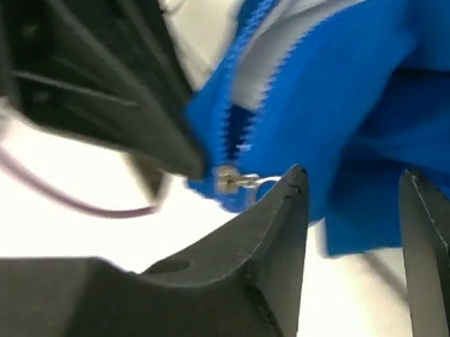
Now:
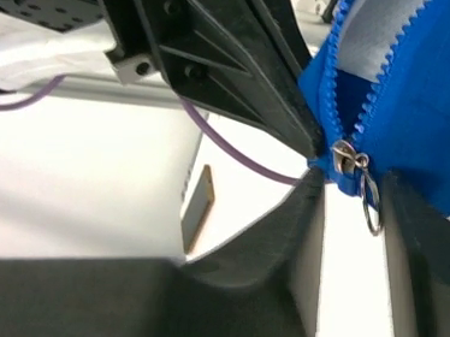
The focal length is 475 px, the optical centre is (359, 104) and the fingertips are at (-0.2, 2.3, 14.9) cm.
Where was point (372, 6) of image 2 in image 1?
[257, 48]
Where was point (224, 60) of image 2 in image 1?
[97, 88]
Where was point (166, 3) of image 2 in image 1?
[28, 27]
